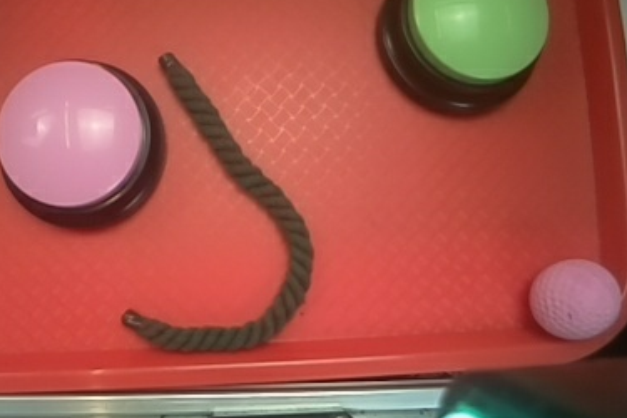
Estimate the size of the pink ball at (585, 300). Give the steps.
Actual size: about 4.2 cm
Edge pixels: (530, 300), (621, 300)
Size in pixels = 621 - 530 = 91 px
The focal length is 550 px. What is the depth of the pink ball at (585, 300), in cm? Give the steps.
Depth = focal length * actual size / size in pixels = 550 * 4.2 / 91 = 25.4 cm
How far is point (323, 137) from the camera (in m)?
0.30
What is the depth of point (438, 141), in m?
0.30
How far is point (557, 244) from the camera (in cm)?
30.0
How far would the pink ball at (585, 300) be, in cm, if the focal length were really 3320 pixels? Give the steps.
Depth = focal length * actual size / size in pixels = 3320 * 4.2 / 91 = 153.2 cm
